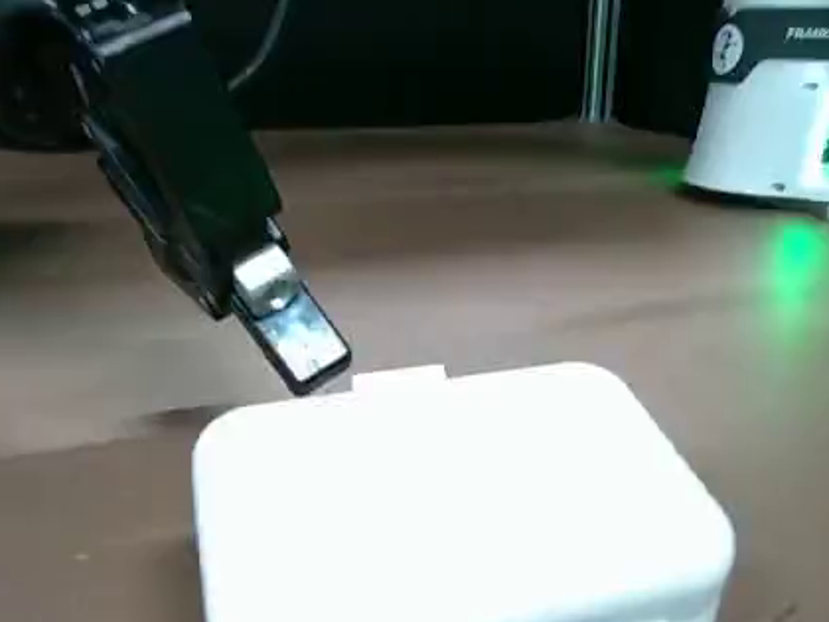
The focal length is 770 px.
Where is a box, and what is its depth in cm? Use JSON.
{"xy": [458, 536], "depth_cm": 15.1}
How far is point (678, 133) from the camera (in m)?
1.089
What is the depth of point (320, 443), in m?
0.168
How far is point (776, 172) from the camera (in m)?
0.601
